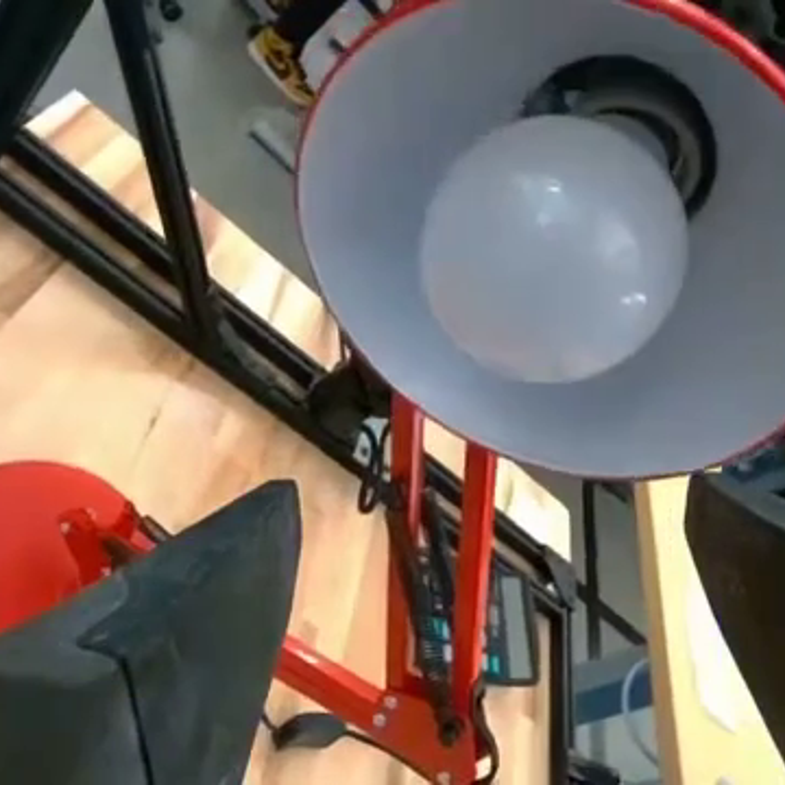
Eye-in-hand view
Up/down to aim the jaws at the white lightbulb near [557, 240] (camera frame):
Up
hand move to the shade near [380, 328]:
22 mm left / 3 mm up / 95 mm forward
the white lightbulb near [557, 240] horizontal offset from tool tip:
17 mm right
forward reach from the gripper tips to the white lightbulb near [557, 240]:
54 mm
